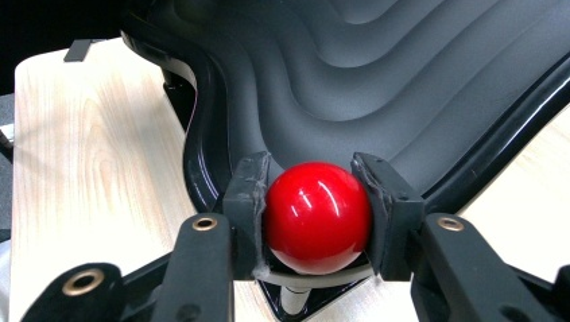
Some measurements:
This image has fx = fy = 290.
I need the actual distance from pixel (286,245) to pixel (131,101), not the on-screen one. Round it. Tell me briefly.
Around 0.30 m, point to point.
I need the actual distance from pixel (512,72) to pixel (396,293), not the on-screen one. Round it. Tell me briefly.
Around 0.15 m, point to point.
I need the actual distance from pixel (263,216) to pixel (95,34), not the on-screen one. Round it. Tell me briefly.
Around 0.42 m, point to point.
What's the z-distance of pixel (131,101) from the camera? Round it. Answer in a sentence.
It's 0.31 m away.
